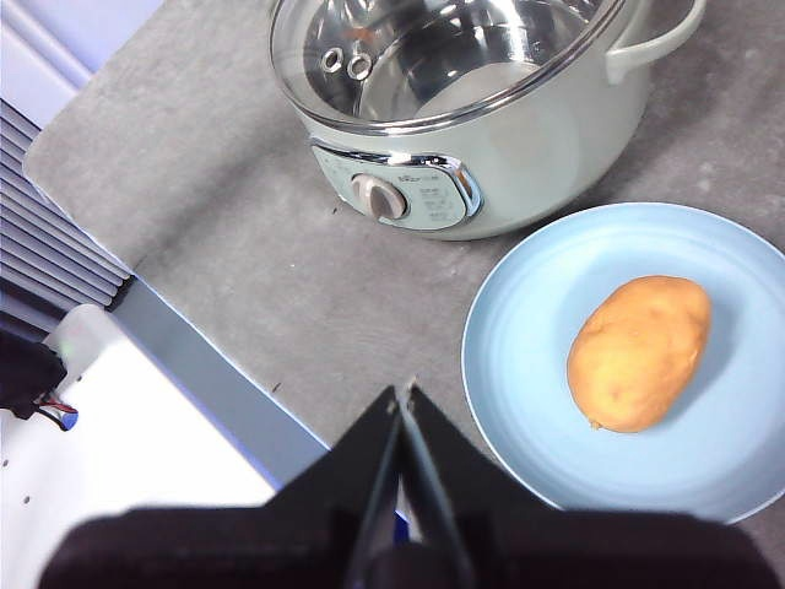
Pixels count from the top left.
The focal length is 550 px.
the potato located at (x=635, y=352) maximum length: 3.6 inches
